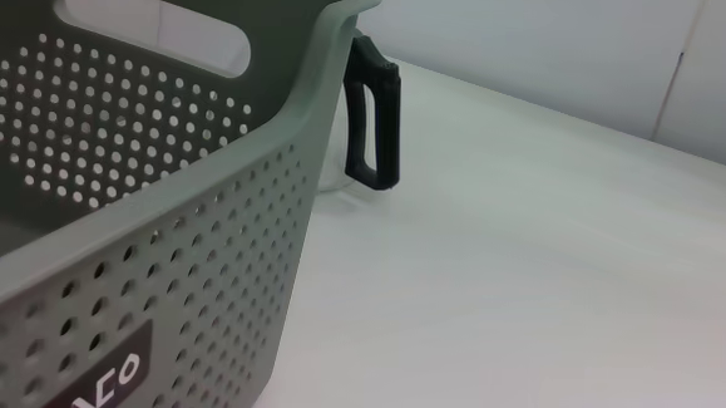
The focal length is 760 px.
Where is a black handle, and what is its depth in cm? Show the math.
Position in the image: (369, 69)
Opposite edges: (372, 40), (372, 187)
Size in the image = 187 − 40 = 147 px
True size ≈ 10.6 cm
Distance = focal length × true size ÷ size in the image = 760 × 10.6 ÷ 147 = 54.8 cm
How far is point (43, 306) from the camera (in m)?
0.17
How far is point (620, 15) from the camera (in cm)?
86.9
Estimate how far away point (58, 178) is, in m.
0.41
